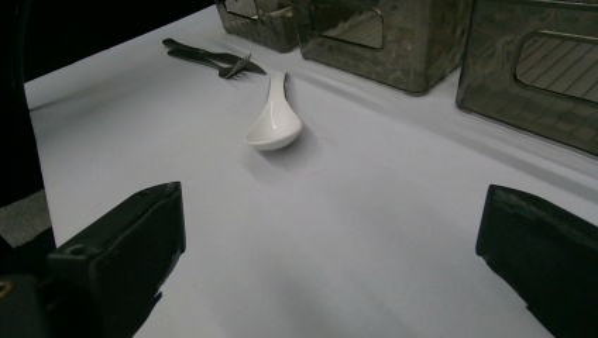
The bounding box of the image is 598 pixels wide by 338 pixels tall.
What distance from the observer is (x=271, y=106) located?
25.6 centimetres

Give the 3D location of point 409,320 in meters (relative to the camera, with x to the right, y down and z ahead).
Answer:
(0.048, 0.065, 0.131)

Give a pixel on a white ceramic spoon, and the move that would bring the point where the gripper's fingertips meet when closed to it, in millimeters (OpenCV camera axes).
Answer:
(274, 119), offset (-28, -46, 133)

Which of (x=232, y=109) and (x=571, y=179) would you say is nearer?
(x=571, y=179)

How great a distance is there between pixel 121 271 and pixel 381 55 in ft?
0.77

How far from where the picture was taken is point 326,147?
0.726 feet

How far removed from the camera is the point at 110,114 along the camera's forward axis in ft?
1.09

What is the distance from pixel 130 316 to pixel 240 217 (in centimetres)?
12.8

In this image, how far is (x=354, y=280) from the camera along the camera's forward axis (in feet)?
0.49

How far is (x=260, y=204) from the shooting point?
0.642 ft

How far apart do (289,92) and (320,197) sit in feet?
0.44

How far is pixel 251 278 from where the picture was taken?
0.16 m

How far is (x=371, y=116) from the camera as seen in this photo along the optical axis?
0.770 feet

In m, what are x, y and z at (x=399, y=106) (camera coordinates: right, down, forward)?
(0.078, -0.048, 0.236)

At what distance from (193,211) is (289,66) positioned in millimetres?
190

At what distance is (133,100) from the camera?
34.8 cm

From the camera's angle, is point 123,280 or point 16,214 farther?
point 16,214

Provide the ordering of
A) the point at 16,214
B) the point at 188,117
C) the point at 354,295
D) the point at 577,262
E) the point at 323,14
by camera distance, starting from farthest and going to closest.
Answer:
the point at 16,214
the point at 188,117
the point at 323,14
the point at 354,295
the point at 577,262
